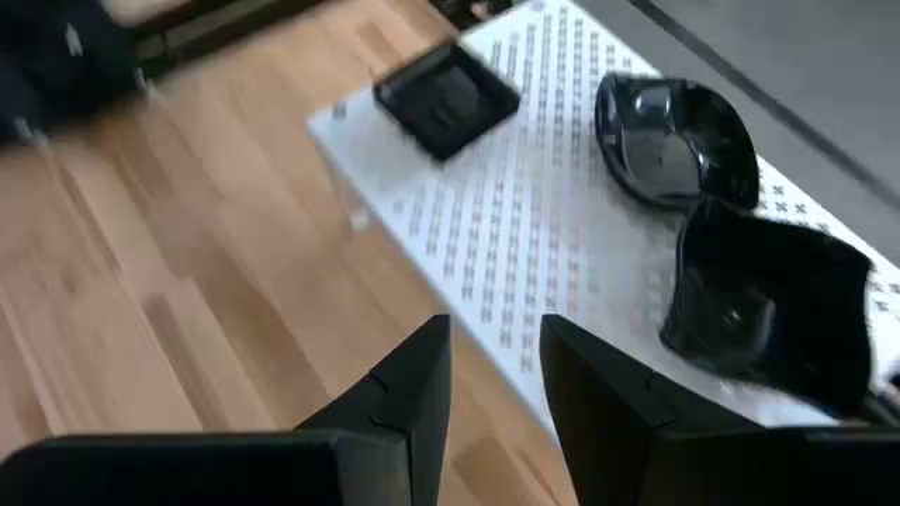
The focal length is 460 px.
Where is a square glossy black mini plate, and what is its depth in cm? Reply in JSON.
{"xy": [445, 97], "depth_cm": 26.7}
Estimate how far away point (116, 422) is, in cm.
33.6
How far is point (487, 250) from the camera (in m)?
0.252
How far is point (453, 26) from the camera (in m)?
0.516
